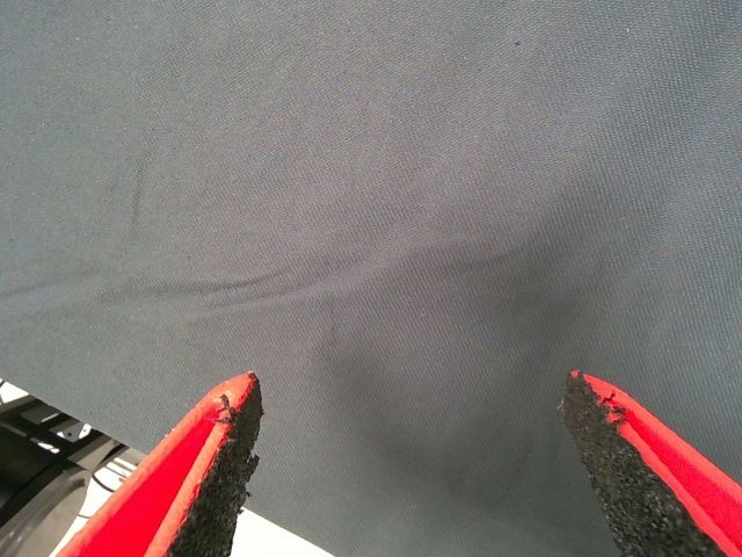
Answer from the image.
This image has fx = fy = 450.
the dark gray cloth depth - 0.141 meters.
